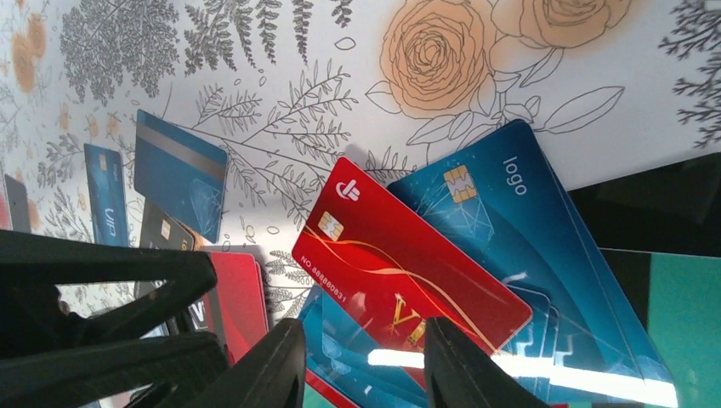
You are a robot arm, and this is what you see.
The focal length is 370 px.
For someone standing behind the camera and facing the same way, is the red VIP card at pixel (241, 329) to their left or right of the propped-up red card at pixel (399, 276)? left
Would the propped-up red card at pixel (399, 276) have a smaller row number than the large blue VIP card at pixel (181, 165) in an image array where row 0 is the top? no
If the camera image is displayed rotated a half-turn, which side, left or right, would the propped-up red card at pixel (399, 276) be on relative to the red VIP card at pixel (241, 329)? left
Using screen coordinates where y increases downward, is the dy needed to move a cursor from the propped-up red card at pixel (399, 276) to the large blue VIP card at pixel (181, 165) positive or negative? negative
Is 'go right' good advice for getting the gripper to the large blue VIP card at pixel (181, 165), judging by the camera view? no
